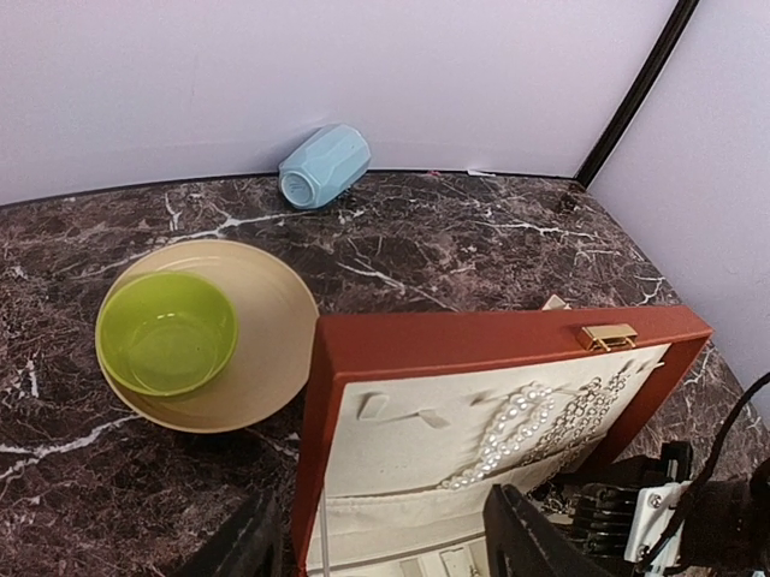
Viewing the camera frame correctly, on which side of the gripper is the gold latch, left or right? Format: JSON
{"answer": "right"}
Suppose the gold latch stays put and the case lid gets nudged toward it. Seen from the camera, does the case lid slide right or left? Format: JSON
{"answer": "right"}
